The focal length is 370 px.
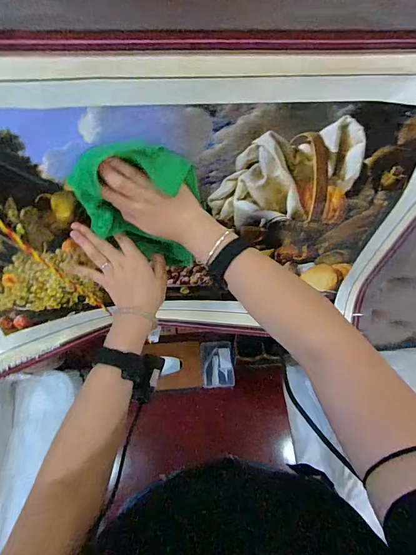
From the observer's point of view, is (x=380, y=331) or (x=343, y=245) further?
(x=380, y=331)

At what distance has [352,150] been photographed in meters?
0.463

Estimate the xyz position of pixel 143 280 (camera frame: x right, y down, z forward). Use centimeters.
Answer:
(-9.4, 0.5, 53.8)

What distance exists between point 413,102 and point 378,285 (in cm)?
43.2

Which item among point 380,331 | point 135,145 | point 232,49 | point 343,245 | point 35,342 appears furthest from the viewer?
point 380,331

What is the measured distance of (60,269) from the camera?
1.943 feet

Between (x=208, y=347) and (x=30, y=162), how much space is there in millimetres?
737

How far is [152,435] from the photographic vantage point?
3.259 feet

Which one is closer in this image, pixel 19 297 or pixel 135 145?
pixel 135 145

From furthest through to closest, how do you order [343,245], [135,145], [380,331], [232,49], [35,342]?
[380,331], [35,342], [343,245], [232,49], [135,145]

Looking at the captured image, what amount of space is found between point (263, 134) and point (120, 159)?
0.576 ft

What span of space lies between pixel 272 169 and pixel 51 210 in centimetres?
30.4

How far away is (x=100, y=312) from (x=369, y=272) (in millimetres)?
512

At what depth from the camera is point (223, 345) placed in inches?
41.54

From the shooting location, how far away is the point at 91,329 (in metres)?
0.734

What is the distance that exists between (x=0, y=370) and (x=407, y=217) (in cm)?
73.8

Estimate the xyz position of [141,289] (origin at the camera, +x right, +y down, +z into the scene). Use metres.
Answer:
(-0.097, 0.017, 0.538)

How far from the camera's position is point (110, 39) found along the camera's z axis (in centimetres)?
46.4

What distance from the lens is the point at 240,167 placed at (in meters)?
0.489

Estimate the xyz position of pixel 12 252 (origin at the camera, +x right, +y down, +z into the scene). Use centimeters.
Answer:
(-29.3, -3.7, 55.0)

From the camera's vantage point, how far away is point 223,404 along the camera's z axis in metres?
1.030

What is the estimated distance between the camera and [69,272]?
23.56 inches
